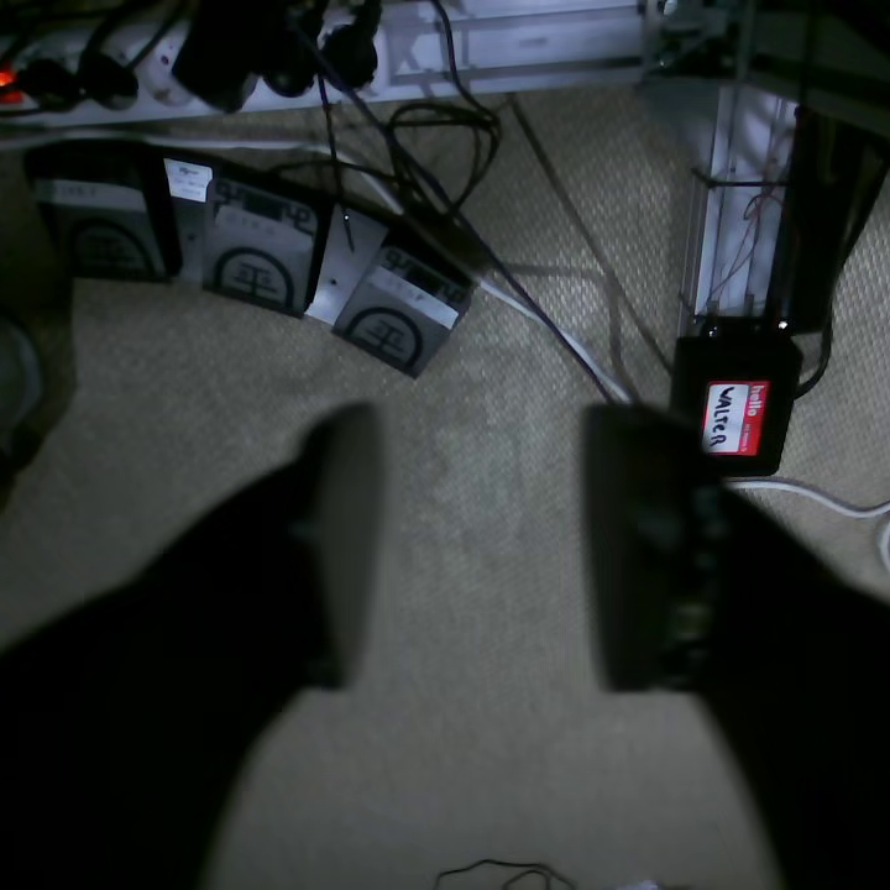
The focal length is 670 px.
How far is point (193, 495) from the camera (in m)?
0.74
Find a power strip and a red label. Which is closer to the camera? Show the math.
Power strip: pixel (161, 77), depth ~ 43.4 cm
Red label: pixel (733, 414), depth ~ 56.4 cm
Compare the depths: 43.4 < 56.4
Closer to the camera: power strip
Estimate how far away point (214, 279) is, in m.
0.57
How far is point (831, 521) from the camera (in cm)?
77.6
